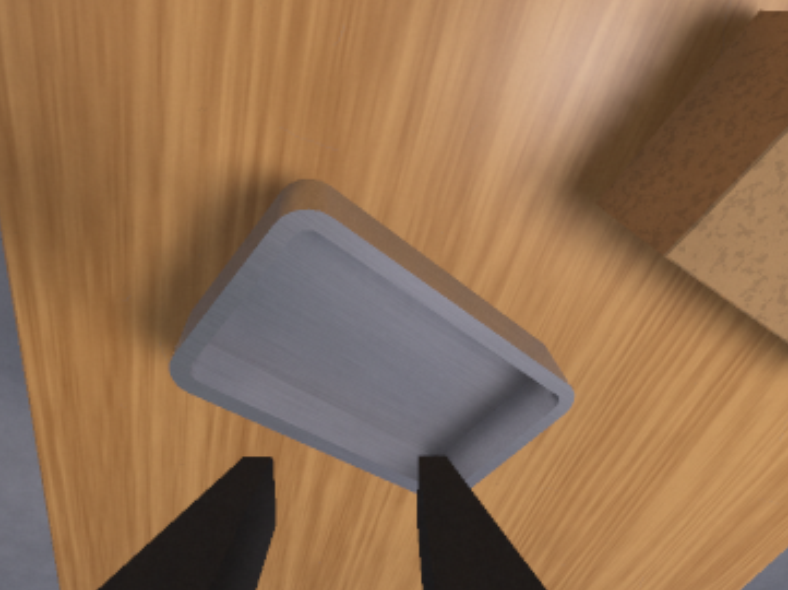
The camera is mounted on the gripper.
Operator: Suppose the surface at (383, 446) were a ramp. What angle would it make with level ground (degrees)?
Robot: 90
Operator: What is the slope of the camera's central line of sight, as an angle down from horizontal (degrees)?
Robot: 57
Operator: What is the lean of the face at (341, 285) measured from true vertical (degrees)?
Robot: 90
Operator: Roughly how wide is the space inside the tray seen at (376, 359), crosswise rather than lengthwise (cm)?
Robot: 8
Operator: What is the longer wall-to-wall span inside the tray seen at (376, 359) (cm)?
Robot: 14
